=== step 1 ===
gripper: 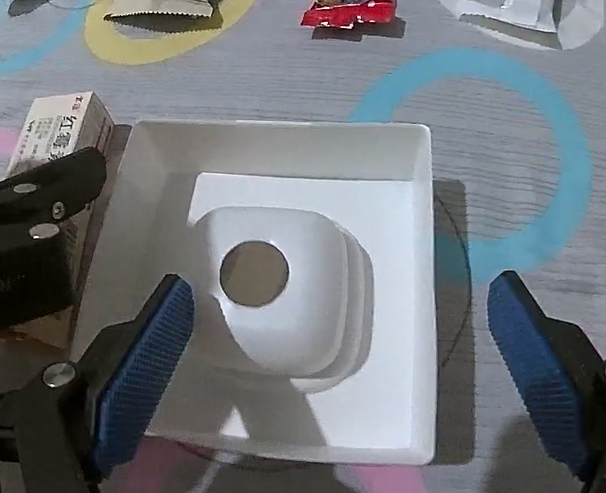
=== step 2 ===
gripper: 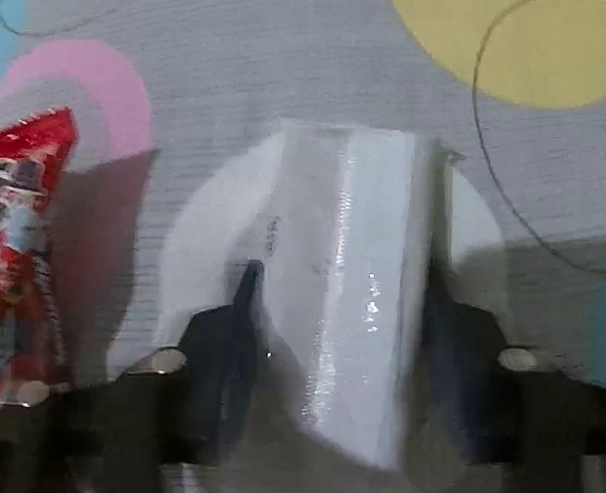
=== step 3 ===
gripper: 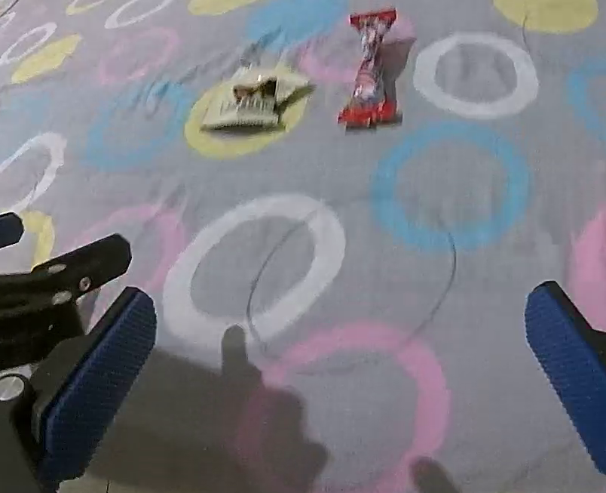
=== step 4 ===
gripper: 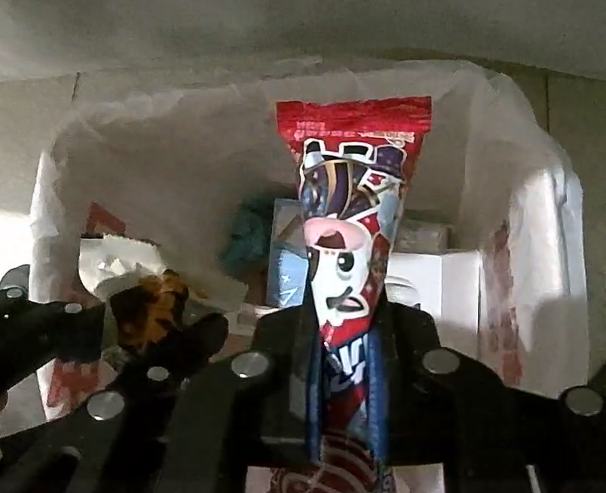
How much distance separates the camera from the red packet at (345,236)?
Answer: 0.099 metres.
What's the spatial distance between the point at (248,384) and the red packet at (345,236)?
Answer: 0.039 metres.
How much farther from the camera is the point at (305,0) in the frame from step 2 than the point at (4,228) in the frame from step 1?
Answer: 0.042 metres.
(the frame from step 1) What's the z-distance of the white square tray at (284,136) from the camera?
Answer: 0.149 metres.
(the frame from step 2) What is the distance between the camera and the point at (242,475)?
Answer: 0.105 metres.
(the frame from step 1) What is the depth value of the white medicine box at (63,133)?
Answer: 0.160 metres.
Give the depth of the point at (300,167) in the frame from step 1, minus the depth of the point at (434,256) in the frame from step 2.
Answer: 0.046 metres.
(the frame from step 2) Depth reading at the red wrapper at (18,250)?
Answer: 0.098 metres.
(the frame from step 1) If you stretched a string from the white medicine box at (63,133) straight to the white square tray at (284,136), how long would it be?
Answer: 0.089 metres.
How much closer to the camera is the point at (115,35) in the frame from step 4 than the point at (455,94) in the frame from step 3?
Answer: 0.163 metres.
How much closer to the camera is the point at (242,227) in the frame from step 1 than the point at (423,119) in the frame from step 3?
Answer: 0.176 metres.
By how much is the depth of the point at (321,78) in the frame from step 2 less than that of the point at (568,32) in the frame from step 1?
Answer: 0.044 metres.
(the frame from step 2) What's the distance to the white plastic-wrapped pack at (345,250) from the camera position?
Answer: 0.107 metres.
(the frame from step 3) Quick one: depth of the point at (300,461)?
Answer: 0.209 metres.
